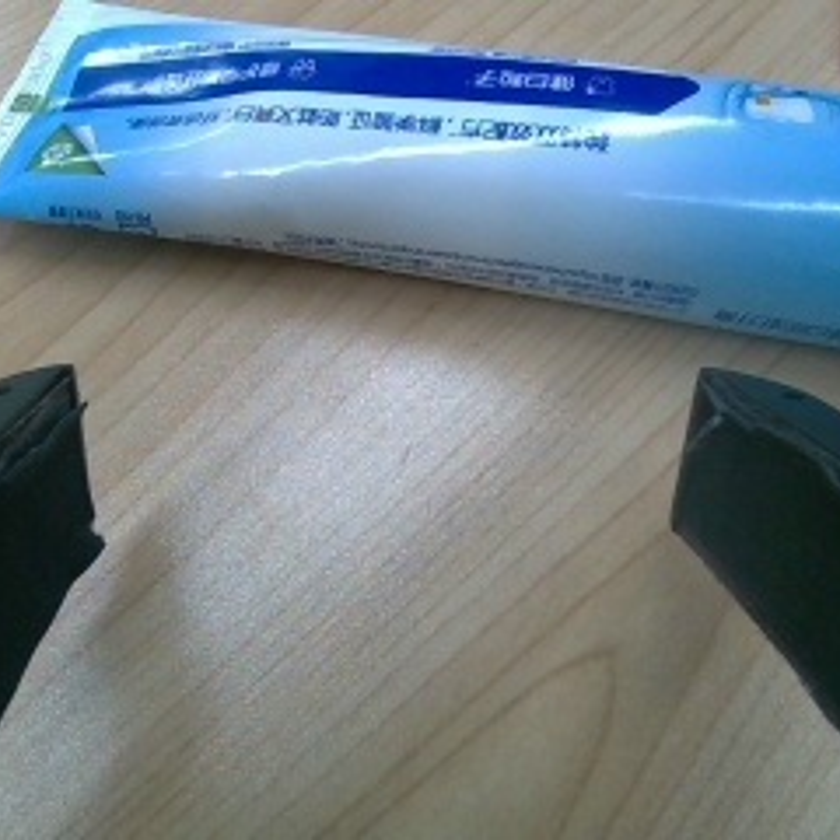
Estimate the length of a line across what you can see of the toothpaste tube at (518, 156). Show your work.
True size ≈ 3.5 cm
Endpoints: (503, 284), (530, 58)
Size in the image = √((530 − 503)² + (284 − 58)²) = 228 px
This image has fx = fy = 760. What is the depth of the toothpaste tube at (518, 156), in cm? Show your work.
Distance from the camera = focal length × true size ÷ size in the image = 760 × 3.5 ÷ 228 = 11.7 cm
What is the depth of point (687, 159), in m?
0.110
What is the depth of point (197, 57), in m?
0.136
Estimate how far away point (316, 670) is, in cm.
11.1
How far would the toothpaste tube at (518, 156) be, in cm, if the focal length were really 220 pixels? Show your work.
Distance from the camera = focal length × true size ÷ size in the image = 220 × 3.5 ÷ 228 = 3.4 cm
